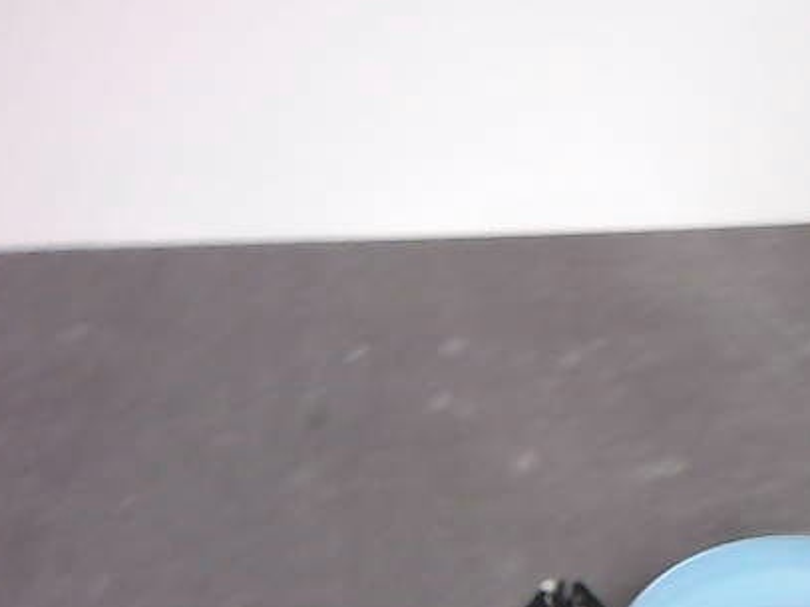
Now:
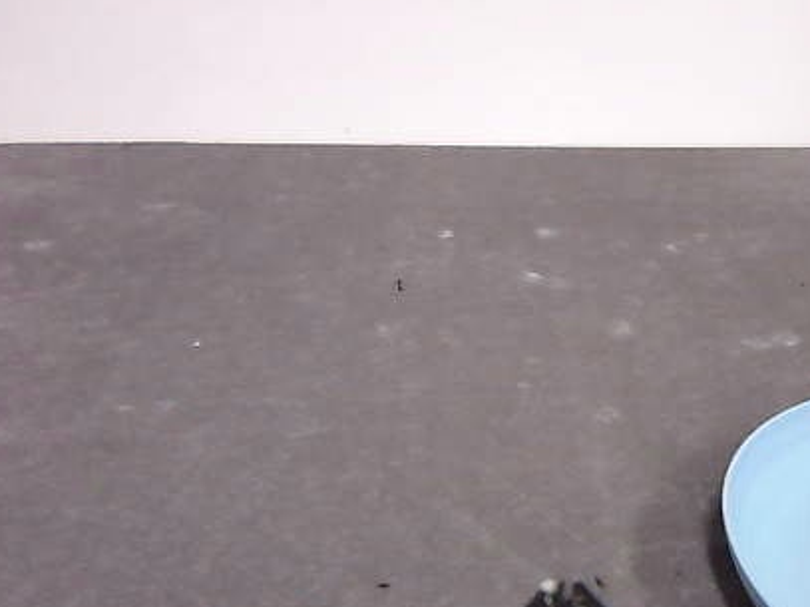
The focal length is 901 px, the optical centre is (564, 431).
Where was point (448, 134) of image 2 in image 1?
[357, 229]
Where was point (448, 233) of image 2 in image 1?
[358, 353]
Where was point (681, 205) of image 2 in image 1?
[580, 307]
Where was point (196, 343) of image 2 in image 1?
[124, 502]
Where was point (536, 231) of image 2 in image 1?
[442, 346]
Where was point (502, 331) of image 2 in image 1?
[415, 469]
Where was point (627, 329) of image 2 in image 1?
[531, 461]
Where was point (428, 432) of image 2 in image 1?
[350, 595]
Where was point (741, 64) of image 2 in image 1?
[632, 159]
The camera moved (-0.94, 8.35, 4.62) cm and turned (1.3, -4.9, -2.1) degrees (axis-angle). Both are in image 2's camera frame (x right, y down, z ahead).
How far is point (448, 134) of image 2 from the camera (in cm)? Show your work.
In image 1: (357, 229)
Lens distortion: small
Corrected for the turn = (357, 229) rotated by (-1.3, 4.9, 2.1) degrees = (444, 247)
Parallax in y = 247 − 134 = 113 px
Pixels from centre = 247 − 431 = -184 px
Depth = (focal length × move down − pixels from centre × move ahead) ÷ parallax = (901 × 8.35 − (-184) × 4.62) ÷ 113 = (7523.35 − (-850.08)) ÷ 113 = 8373.43 ÷ 113 = 74.1 cm
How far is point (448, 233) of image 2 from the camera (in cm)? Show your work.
In image 1: (358, 353)
Lens distortion: small
Corrected for the turn = (358, 353) rotated by (-1.3, 4.9, 2.1) degrees = (441, 369)
Parallax in y = 369 − 233 = 136 px
Pixels from centre = 369 − 431 = -62 px
Depth = (focal length × move down − pixels from centre × move ahead) ÷ parallax = (901 × 8.35 − (-62) × 4.62) ÷ 136 = (7523.35 − (-286.44)) ÷ 136 = 7809.79 ÷ 136 = 57.4 cm
